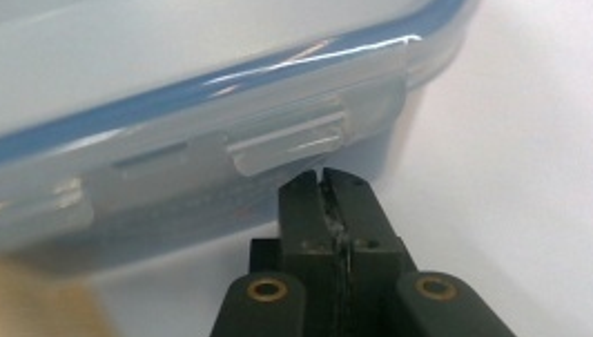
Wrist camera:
**camera to pixel <455, 226> distance pls
Use cm. Roughly is fine.**
14 cm

**Am I right that pixel <342, 248> is closer to the camera than pixel <475, 157>, or not? Write 1 for yes and 0 for no.**
1

**What's the camera's distance to pixel <504, 25> in cm? Roughly is fine.**
17 cm

**What depth does the camera see pixel <522, 3> at in cm? Roughly is fine.**
18 cm

**depth of pixel <295, 315>
Use cm. Roughly is fine.**
7 cm

**Check whether the distance from the camera to pixel <257, 333> is below 4 cm. Write 1 for yes and 0 for no.**
0

**how far pixel <342, 248> from pixel <455, 226>
Use cm. Roughly is fine.**
7 cm

